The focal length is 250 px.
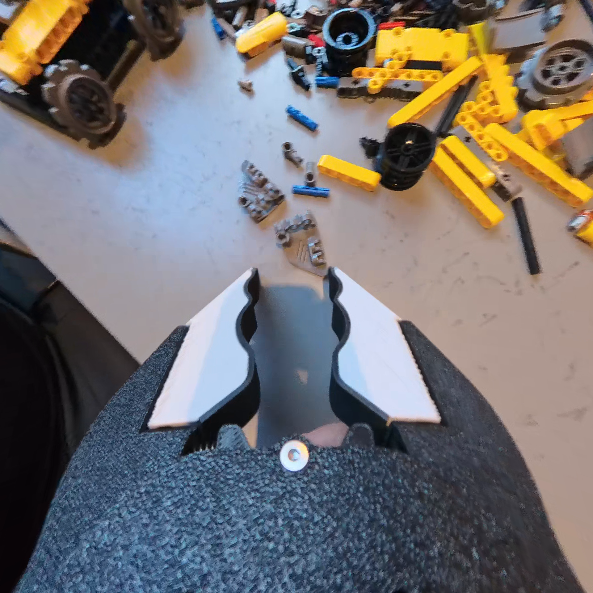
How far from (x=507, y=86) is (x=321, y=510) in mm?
238

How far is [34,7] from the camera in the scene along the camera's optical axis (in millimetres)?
147

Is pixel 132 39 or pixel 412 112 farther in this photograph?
pixel 132 39

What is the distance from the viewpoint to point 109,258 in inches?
6.53

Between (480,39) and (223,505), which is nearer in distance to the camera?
(223,505)

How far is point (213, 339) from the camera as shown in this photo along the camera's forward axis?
86 mm

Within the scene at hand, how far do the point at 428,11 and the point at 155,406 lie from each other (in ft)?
0.91

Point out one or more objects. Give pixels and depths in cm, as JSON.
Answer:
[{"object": "grey-rimmed tyre", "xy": [559, 72], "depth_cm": 14.7}, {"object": "white table", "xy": [160, 208], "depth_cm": 16.8}, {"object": "blue pin", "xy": [310, 190], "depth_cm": 15.8}]

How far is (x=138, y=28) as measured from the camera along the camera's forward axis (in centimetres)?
16.3

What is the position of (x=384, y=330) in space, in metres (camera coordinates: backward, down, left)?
(-0.091, 0.012, -0.032)

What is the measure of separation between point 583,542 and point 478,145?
0.725 ft

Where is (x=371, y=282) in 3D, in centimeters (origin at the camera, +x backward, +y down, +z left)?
(-15.2, -0.9, -4.6)

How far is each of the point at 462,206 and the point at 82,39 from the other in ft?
0.88

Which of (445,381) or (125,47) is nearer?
(445,381)

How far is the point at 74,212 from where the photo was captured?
172 mm

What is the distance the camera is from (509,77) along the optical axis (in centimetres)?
15.6

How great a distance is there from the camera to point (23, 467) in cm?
20.0

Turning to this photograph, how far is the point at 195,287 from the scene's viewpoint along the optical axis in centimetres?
15.9
